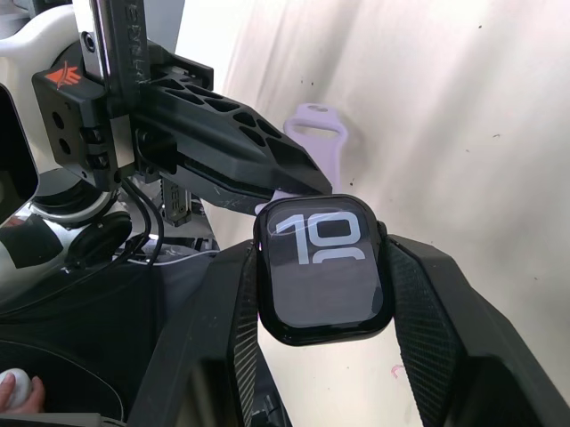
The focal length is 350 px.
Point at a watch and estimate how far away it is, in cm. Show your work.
Location: (322, 266)
Edge pixels: (315, 198), (329, 343)
Size in the image = √((329 − 315)² + (343 − 198)²) = 146 px
True size ≈ 3.9 cm
Depth = focal length × true size ÷ size in the image = 350 × 3.9 ÷ 146 = 9.3 cm
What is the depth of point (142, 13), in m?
0.106
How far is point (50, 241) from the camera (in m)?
0.297
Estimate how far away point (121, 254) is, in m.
0.346
